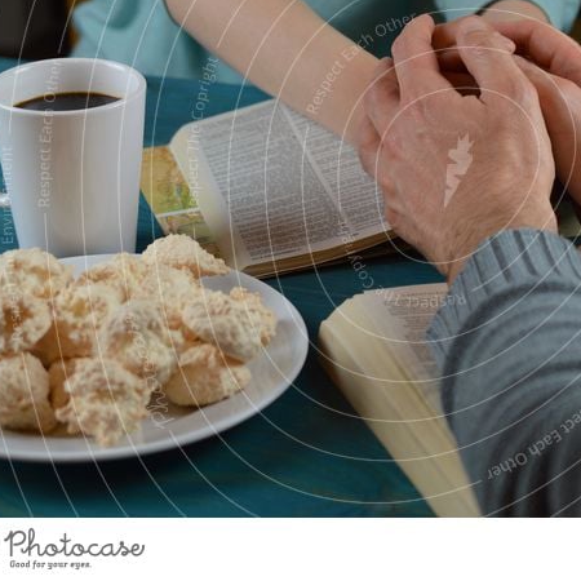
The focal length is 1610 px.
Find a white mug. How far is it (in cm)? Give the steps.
Position in the image: (65, 156)
Edges: (41, 61), (85, 252)
Apparent span = √((85 − 41)² + (252 − 61)²) = 196 px
True span ≈ 11.7 cm
Distance from the camera = focal length × true span / apparent span = 1610 × 11.7 / 196 = 96.1 cm
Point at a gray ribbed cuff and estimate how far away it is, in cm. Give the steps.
Position in the image: (504, 279)
Edges: (429, 327), (567, 240)
Apparent span = √((567 − 429)² + (327 − 240)²) = 163 px
True span ≈ 8.7 cm
Distance from the camera = focal length × true span / apparent span = 1610 × 8.7 / 163 = 85.9 cm
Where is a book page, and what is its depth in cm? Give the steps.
Position in the image: (278, 181)
Edges: (174, 137), (384, 230)
Apparent span = √((384 − 174)² + (230 − 137)²) = 230 px
True span ≈ 15.2 cm
Distance from the camera = focal length × true span / apparent span = 1610 × 15.2 / 230 = 106.4 cm
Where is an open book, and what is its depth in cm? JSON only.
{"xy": [411, 372], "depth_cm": 87.7}
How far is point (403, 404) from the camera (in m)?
0.858
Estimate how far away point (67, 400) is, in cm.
80.6
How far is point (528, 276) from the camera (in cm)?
84.6
